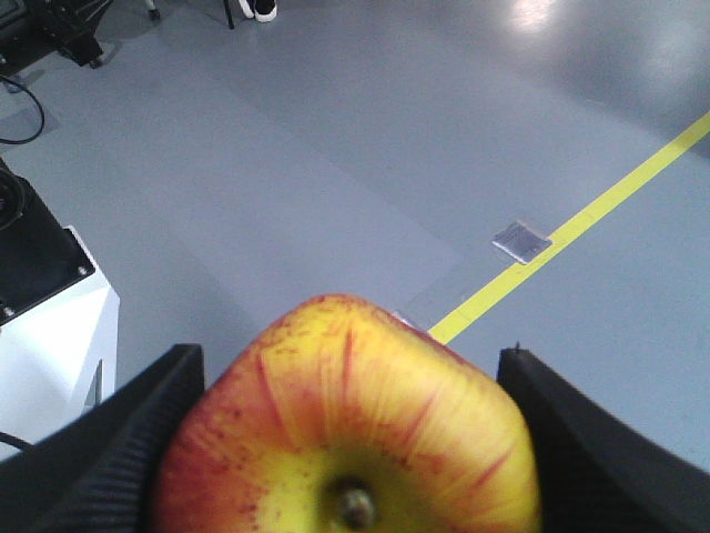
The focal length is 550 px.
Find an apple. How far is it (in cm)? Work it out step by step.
Position in the image: (346, 422)
Opposite edges: (189, 413), (519, 413)
Size in the image = 519 - 189 = 330 px
Real size: about 5.7 cm
Distance from the camera = focal length * real size / size in the image = 550 * 5.7 / 330 = 9.5 cm
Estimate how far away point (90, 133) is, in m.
2.078
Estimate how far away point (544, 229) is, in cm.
151.9
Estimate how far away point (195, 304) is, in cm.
146.1
